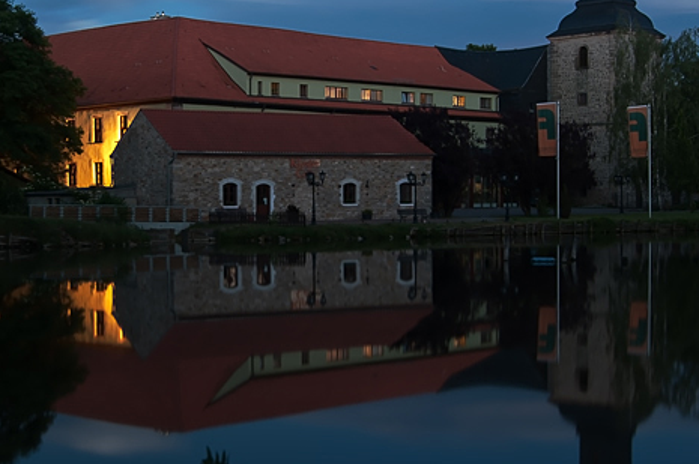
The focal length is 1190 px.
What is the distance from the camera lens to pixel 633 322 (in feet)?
54.0

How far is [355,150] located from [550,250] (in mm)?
13419

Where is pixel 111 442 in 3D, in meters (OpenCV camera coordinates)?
(-1.84, 1.63, 9.06)

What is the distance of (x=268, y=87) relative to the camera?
6002 centimetres

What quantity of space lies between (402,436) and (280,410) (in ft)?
4.96

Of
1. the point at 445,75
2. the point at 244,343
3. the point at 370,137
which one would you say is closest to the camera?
the point at 244,343

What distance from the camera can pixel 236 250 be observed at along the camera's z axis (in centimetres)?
3880

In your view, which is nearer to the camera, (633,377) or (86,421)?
(86,421)

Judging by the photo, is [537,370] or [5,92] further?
[5,92]

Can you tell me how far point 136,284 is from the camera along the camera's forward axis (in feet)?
79.2

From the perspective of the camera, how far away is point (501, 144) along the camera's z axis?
5351cm

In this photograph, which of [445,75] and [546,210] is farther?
[445,75]

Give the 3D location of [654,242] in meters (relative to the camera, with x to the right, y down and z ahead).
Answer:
(10.37, 0.36, 42.08)

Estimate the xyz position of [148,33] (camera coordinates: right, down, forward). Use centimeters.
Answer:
(-1026, -1013, 5981)

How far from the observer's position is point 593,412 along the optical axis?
33.5 feet

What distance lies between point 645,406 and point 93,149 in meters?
48.5

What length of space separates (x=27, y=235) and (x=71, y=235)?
1472mm

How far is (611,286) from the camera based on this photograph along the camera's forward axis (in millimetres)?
22552

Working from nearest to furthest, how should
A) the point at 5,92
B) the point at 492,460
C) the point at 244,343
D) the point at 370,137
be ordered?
the point at 492,460 < the point at 244,343 < the point at 5,92 < the point at 370,137

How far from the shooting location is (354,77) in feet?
210

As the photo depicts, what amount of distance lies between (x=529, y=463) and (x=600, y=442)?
2.99 feet

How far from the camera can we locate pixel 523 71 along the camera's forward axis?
71.9m

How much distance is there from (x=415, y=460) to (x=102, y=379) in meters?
4.44
